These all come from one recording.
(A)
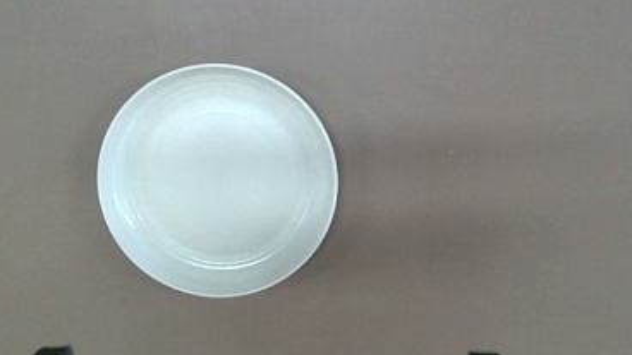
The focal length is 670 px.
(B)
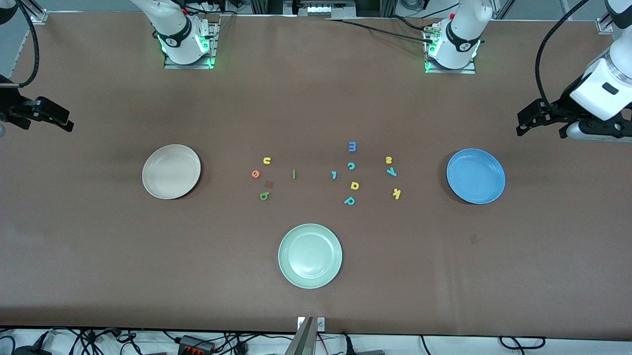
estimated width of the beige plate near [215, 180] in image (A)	20 cm
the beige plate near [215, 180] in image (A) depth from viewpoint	57 cm
